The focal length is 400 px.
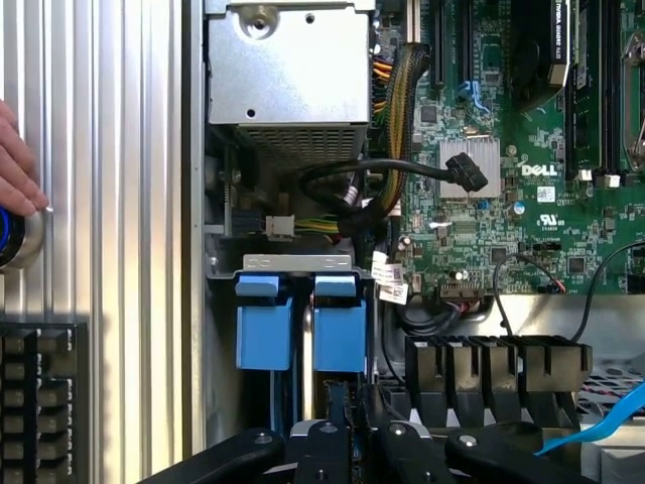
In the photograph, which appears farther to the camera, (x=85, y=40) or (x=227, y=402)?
(x=85, y=40)

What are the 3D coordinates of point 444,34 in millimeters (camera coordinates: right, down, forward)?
(92, -159, 294)

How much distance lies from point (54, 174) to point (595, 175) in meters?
0.421

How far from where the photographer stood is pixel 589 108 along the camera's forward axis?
10.82 inches

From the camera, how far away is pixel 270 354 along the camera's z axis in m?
0.163

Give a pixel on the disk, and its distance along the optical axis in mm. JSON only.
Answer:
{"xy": [340, 339], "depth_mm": 162}

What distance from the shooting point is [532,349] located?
22.3cm

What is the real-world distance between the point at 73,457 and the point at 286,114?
31.7 centimetres

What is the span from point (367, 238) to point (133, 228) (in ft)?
0.636

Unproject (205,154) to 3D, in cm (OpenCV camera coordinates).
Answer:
(-4.5, -3.6, 15.4)

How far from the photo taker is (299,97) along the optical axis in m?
0.154

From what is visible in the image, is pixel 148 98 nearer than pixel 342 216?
No

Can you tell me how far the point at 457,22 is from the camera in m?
0.296

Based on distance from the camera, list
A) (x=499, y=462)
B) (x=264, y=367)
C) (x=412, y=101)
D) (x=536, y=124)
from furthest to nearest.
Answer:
(x=536, y=124)
(x=412, y=101)
(x=264, y=367)
(x=499, y=462)

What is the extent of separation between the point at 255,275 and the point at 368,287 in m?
0.047

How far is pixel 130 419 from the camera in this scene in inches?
12.84

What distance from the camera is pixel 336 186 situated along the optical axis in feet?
0.980

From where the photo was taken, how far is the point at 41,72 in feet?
1.079
